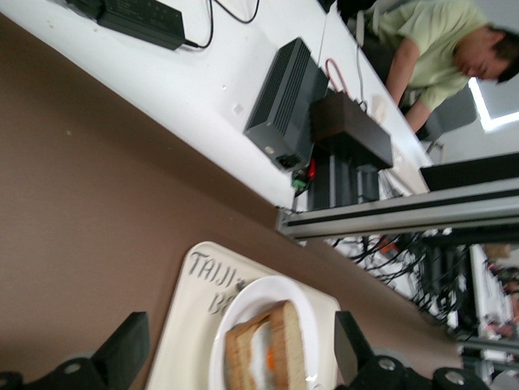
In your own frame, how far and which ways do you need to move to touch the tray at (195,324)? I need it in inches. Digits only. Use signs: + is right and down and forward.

(-2.9, 4.5, 8.6)

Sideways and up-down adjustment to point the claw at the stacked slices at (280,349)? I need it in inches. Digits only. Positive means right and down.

(1.3, 5.9)

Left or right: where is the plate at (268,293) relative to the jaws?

right

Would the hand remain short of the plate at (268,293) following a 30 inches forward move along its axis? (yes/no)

No

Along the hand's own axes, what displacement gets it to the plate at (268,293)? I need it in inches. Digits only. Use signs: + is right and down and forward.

(0.7, 4.2, 11.8)

